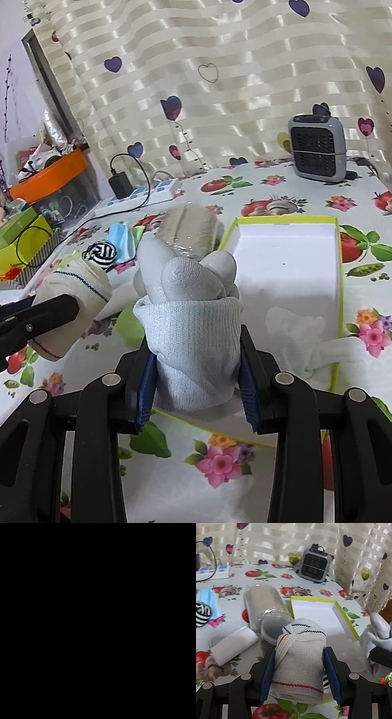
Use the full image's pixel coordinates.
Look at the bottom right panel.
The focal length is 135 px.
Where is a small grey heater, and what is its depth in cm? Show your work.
Location: (313, 564)
Edge pixels: (300, 559), (328, 570)
Size in pixels = sqrt((328 - 300)**2 + (570 - 559)**2) = 30 px
Physical size ~ 12.4 cm
Depth = focal length * physical size / size in pixels = 135 * 12.4 / 30 = 55.8 cm
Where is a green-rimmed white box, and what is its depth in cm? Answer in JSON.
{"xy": [316, 612], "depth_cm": 39.6}
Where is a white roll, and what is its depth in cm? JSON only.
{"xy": [233, 645], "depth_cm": 23.4}
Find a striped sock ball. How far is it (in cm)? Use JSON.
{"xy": [196, 613], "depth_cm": 23.5}
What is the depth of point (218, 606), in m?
0.293
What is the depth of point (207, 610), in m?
0.260
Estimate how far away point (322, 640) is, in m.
0.118
